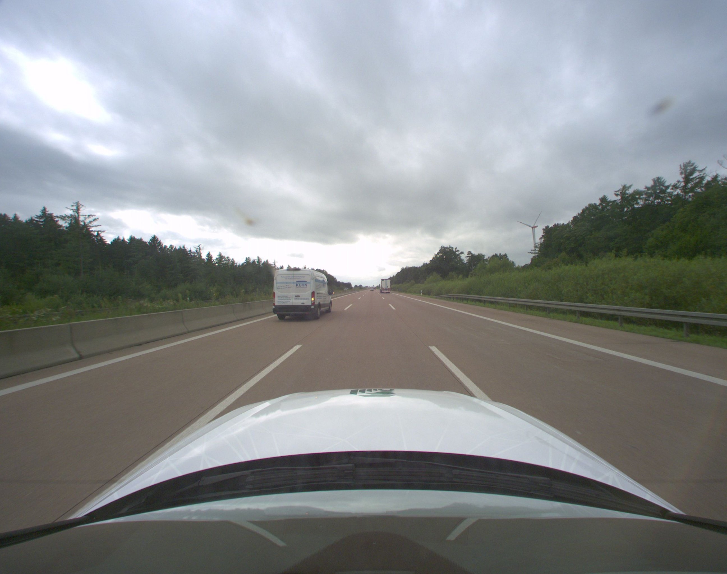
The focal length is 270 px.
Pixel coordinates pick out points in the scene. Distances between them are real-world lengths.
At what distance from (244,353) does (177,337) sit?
3996mm

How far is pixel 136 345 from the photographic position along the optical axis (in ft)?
24.7

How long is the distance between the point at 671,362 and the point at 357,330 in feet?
25.6

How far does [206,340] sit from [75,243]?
307 feet

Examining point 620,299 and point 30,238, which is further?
point 30,238

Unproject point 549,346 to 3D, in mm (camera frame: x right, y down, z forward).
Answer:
(4559, 1515, 6852)

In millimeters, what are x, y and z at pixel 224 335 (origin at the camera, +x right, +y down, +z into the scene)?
(-4811, 1663, 9107)

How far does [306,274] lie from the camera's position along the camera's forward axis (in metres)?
11.3

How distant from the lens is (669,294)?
1157cm

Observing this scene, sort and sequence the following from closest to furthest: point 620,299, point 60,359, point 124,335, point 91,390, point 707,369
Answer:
point 91,390
point 707,369
point 60,359
point 124,335
point 620,299

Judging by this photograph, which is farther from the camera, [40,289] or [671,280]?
[40,289]

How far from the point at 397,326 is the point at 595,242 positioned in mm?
90029

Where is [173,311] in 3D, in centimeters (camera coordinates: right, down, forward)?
(-688, 91, 961)

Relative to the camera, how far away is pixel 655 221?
7275 cm

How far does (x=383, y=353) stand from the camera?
629cm

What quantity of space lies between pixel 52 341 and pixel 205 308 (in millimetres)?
5428

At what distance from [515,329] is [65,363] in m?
12.2

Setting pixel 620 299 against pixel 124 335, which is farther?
pixel 620 299

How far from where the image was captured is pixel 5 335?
5.01m

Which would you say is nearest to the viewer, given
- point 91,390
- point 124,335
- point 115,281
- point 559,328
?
point 91,390

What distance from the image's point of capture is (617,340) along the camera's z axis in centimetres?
746

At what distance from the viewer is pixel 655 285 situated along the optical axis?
12400 mm

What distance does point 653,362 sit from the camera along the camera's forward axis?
208 inches
